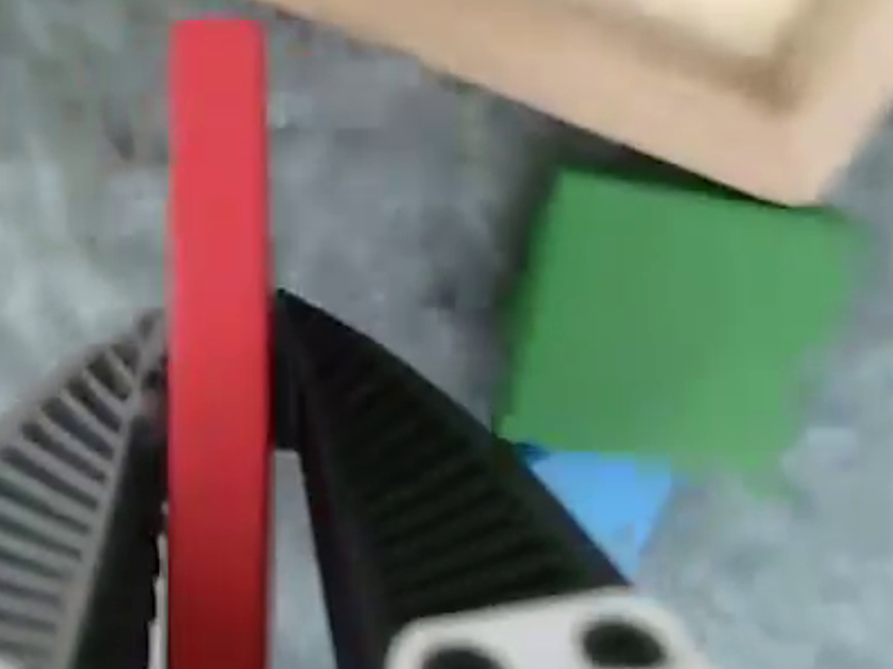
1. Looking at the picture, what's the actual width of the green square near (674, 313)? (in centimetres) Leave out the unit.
3.8
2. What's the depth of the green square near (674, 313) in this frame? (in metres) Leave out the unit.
0.127
